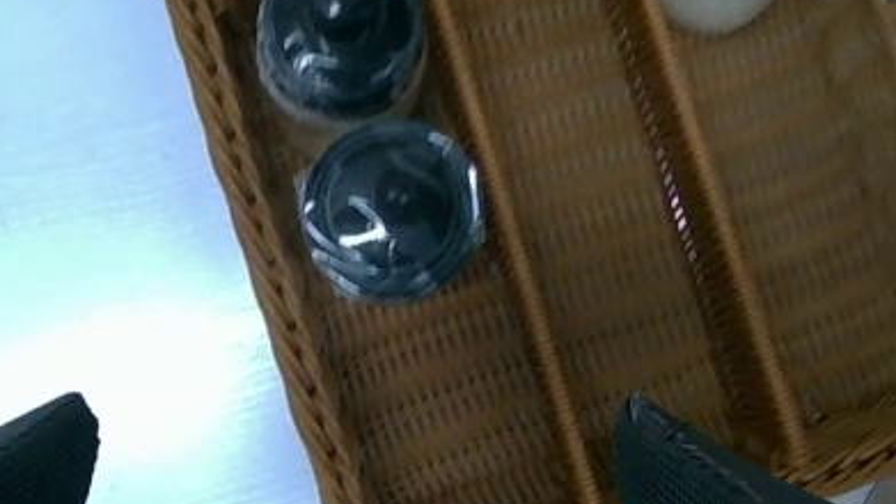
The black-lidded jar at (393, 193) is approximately 0.059 m in width.
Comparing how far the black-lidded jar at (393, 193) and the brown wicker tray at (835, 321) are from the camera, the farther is the brown wicker tray.
